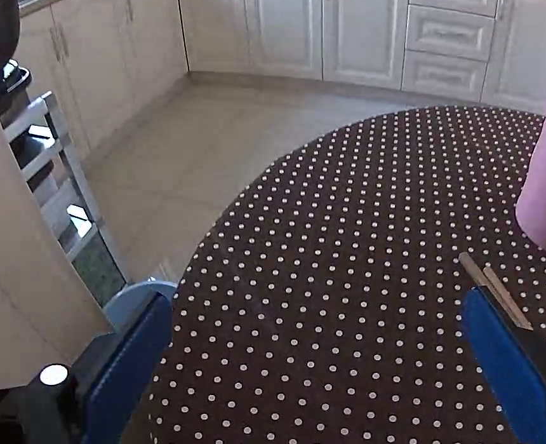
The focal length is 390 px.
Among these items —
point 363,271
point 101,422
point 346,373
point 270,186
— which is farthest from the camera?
point 270,186

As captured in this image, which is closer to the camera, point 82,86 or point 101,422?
point 101,422

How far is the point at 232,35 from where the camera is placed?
1873 millimetres

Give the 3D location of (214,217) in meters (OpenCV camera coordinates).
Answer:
(-0.196, -0.014, 1.311)

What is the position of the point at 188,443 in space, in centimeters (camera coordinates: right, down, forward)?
(-4.6, 11.5, 17.8)

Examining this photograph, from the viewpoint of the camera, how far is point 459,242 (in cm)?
25.9

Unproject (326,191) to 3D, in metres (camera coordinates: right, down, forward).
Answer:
(0.043, -0.024, 0.313)

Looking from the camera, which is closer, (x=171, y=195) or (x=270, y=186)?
(x=270, y=186)

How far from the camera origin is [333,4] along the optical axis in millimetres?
1584

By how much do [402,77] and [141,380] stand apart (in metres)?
1.896

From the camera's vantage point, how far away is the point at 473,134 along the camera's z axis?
356mm

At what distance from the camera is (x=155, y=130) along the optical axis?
68.94 inches

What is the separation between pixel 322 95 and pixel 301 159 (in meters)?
1.635

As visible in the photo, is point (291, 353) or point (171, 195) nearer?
point (291, 353)

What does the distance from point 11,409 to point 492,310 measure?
0.118 metres

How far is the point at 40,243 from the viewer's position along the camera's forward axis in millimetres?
225

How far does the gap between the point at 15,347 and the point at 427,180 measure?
1.086 ft

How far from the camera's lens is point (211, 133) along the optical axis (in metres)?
1.692

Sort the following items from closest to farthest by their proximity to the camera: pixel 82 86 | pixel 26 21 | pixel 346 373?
pixel 346 373 < pixel 26 21 < pixel 82 86

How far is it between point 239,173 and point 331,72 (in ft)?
2.558

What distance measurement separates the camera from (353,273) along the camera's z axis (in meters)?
0.251

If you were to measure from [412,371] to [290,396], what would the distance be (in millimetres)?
68

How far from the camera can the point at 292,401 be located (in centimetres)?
19.3
